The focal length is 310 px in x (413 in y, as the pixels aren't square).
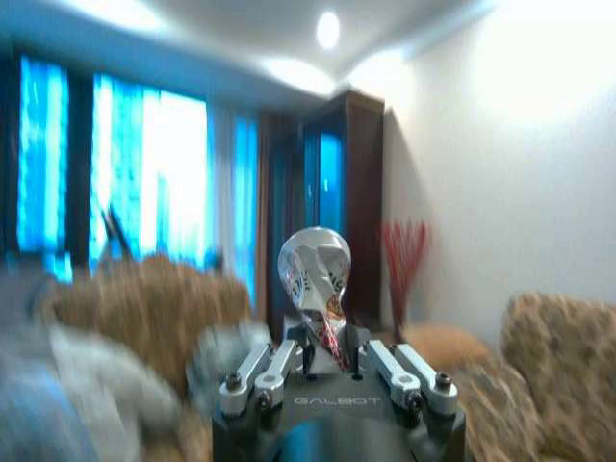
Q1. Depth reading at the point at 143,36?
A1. The depth is 2.49 meters.

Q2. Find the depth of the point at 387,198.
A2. Depth: 2.76 meters.

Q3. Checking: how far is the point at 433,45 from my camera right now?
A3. Close to 2.42 meters.

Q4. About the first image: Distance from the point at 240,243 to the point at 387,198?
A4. I get 1.96 meters.

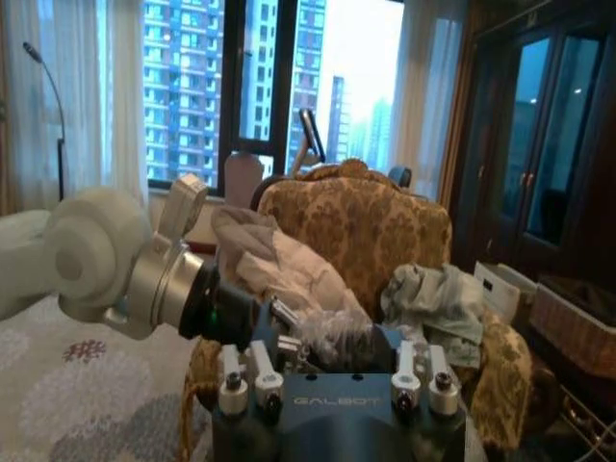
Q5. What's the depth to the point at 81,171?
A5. 3.20 meters, roughly.

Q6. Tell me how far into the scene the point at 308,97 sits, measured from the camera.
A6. 3.43 meters or so.

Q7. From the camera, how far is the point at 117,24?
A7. About 3.03 meters from the camera.

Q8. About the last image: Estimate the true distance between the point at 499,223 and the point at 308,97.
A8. Straight line: 2.10 meters.

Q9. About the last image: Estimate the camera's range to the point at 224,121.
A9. The camera is 3.42 meters from the point at 224,121.

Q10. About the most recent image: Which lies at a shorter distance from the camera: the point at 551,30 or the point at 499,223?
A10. The point at 551,30, I think.

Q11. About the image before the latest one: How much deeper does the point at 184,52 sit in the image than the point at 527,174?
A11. Depth difference is 0.80 meters.

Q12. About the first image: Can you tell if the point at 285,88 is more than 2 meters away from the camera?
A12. Yes.

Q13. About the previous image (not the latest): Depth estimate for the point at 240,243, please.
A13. The depth is 3.90 meters.

